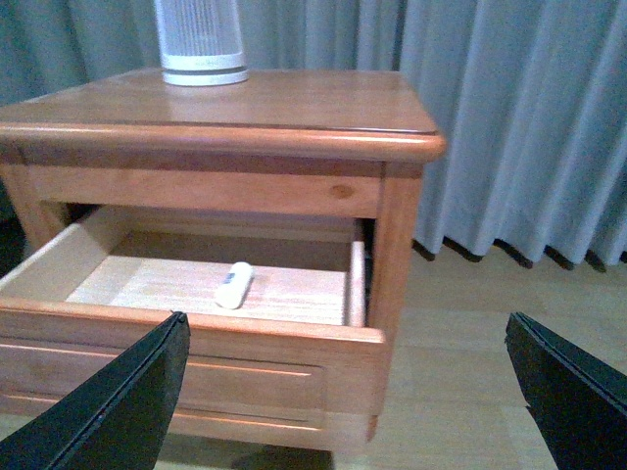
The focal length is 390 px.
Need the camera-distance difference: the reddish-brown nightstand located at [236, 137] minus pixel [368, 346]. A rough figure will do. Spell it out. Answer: seven centimetres
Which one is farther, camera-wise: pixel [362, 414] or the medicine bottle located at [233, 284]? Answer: the medicine bottle located at [233, 284]
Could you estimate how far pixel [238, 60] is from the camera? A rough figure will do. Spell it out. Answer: fifty-six centimetres
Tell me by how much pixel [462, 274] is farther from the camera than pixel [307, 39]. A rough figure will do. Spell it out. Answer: seventeen centimetres
